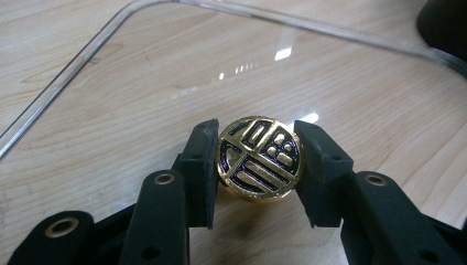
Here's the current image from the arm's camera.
In the real world, how wide is the round black-and-gold knob in cm? A rough figure will do. -> 3
Estimate depth: the round black-and-gold knob. Measure in cm. A rough figure will do. -> 8
